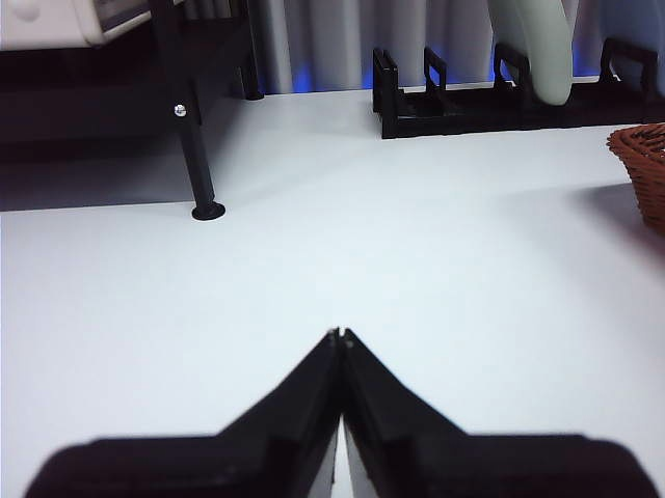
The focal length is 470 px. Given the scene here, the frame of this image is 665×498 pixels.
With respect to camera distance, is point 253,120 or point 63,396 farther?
point 253,120

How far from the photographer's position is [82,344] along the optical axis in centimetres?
28.4

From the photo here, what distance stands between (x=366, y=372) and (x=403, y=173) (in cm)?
38.5

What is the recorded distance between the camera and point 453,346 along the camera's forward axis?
0.272 metres

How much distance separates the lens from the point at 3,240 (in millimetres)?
390

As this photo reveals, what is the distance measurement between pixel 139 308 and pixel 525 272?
10.26 inches

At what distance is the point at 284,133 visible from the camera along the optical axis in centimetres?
57.7

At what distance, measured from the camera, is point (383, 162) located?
1.619 ft

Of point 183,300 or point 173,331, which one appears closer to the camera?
point 173,331

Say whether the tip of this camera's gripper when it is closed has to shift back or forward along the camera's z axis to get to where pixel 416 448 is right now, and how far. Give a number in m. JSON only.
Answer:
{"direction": "back", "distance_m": 0.077}

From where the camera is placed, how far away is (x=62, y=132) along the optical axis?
13.74 inches

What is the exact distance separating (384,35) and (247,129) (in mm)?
284

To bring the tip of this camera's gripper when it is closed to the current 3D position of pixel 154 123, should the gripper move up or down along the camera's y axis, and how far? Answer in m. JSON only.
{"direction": "up", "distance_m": 0.121}

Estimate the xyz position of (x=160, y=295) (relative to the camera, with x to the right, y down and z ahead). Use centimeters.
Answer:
(-12.2, 3.1, 32.1)

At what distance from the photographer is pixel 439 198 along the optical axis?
422 mm

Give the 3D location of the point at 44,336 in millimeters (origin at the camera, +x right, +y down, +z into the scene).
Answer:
(-182, 54, 291)

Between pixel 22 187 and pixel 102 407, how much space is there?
334mm

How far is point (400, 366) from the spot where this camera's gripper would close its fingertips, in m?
0.137

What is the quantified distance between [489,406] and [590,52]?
0.697m

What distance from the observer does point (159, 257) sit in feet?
1.180

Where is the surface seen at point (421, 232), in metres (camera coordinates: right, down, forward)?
(0.064, -0.013, 0.375)

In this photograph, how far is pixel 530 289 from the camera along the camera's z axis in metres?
0.311

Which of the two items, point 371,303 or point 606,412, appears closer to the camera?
point 606,412

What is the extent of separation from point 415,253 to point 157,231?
0.212 meters

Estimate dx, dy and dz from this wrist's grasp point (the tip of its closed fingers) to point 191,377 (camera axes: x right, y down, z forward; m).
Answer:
(-0.081, 0.043, 0.127)

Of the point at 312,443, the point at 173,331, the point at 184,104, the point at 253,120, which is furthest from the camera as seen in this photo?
the point at 253,120

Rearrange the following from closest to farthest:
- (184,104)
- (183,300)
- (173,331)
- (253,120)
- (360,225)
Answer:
(173,331)
(183,300)
(184,104)
(360,225)
(253,120)
